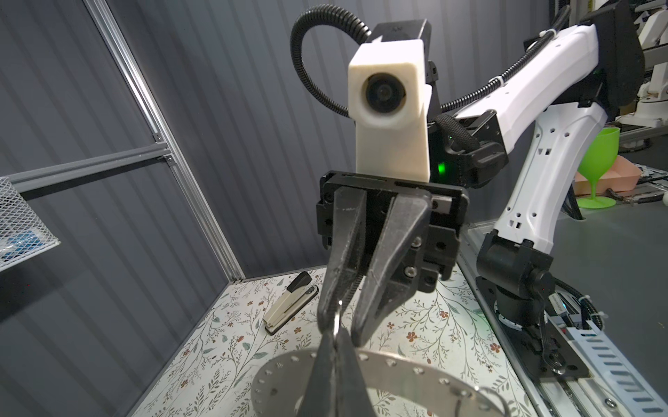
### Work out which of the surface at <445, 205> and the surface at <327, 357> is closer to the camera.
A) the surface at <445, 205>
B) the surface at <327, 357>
B

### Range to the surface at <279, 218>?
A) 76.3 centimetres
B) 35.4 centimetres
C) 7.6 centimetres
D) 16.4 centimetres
A

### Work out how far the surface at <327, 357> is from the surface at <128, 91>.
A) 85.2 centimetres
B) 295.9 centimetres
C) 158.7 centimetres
A

